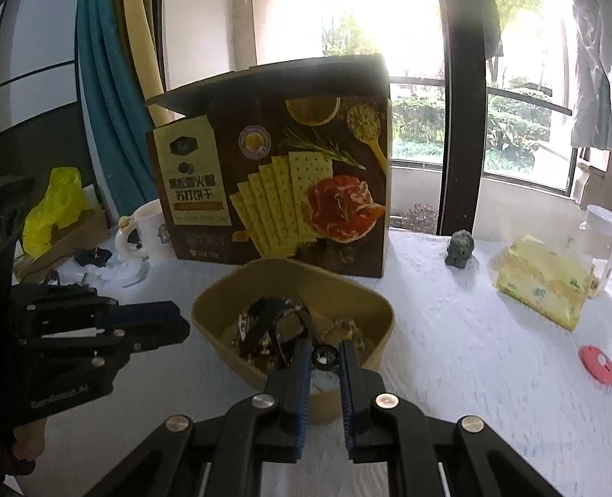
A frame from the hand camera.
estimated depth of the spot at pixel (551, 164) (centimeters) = 142.2
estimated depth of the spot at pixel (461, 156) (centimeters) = 43.7
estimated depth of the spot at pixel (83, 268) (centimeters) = 43.1
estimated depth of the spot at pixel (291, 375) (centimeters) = 9.1
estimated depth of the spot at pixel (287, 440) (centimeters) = 6.5
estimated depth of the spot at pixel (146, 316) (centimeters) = 14.3
